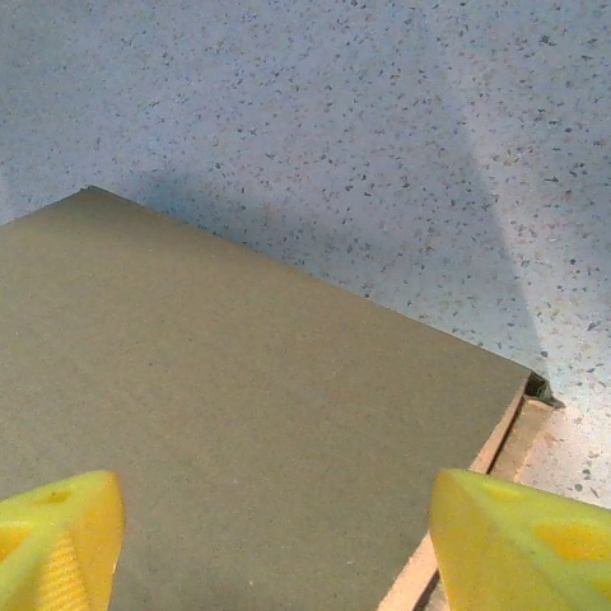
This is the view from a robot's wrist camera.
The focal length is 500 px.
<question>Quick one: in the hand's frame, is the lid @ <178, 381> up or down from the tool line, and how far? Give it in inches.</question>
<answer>1.0 inches down.</answer>
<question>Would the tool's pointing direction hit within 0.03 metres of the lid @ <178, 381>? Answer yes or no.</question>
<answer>No.</answer>
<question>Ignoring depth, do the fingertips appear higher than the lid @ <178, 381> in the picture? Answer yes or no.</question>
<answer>No.</answer>
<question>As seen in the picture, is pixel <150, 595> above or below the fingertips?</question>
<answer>Below.</answer>
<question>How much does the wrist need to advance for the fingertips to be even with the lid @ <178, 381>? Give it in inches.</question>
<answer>Approximately 3.0 inches.</answer>
